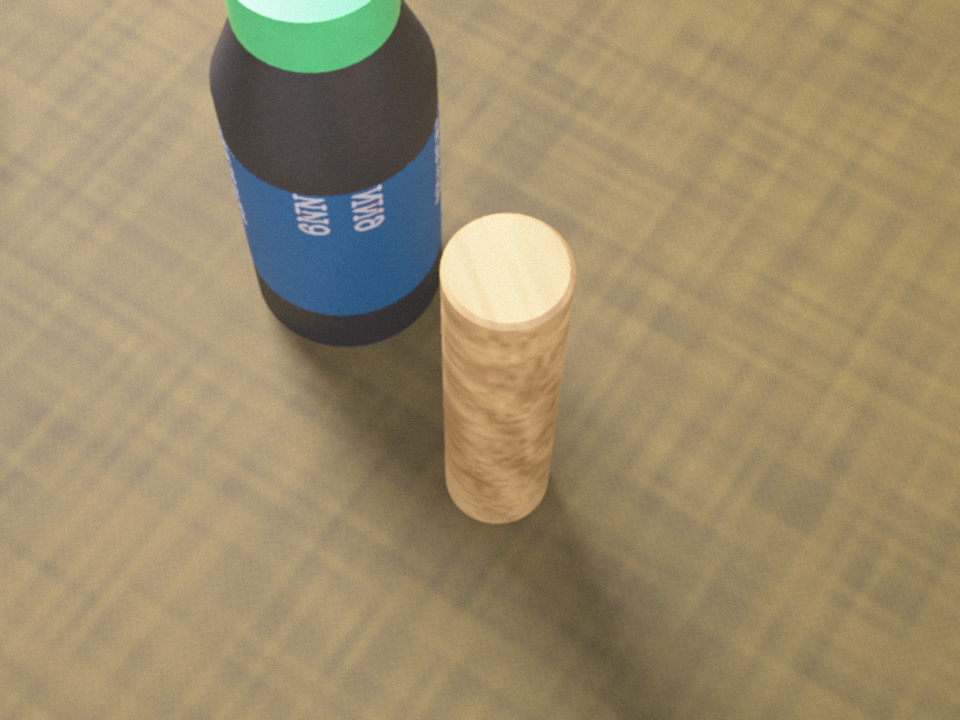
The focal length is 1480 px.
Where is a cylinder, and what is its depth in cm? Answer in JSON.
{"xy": [503, 361], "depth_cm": 24.2}
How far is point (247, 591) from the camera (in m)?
0.303
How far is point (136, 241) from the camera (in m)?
0.340
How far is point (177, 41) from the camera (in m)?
0.366
